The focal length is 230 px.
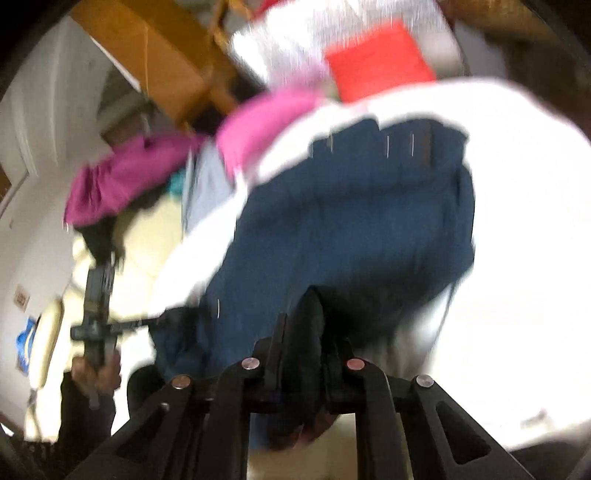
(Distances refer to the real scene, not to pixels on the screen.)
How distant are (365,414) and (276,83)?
4.120 ft

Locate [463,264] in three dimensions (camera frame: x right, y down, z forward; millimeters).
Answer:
(138, 5, 156)

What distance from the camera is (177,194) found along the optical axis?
83.9 cm

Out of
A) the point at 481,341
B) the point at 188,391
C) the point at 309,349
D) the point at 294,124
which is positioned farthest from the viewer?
the point at 294,124

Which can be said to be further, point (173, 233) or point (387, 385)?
point (173, 233)

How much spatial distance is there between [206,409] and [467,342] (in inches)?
7.11

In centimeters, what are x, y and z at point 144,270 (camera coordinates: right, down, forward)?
(-59.3, 4.3, 72.5)

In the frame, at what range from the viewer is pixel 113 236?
2.317 ft

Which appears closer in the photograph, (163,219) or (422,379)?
(422,379)

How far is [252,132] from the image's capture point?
0.634 m

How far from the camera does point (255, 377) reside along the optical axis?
0.072m

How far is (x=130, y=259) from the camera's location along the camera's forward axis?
2.316ft

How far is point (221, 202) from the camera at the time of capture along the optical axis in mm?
783

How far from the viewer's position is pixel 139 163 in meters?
0.709

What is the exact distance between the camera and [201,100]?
865 mm

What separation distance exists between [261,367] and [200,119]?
129.4 cm

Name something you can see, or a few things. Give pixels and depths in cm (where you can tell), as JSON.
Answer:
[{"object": "magenta garment", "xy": [123, 177], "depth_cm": 67.2}, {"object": "jacket", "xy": [355, 221]}]

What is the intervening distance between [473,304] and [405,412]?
0.138 m
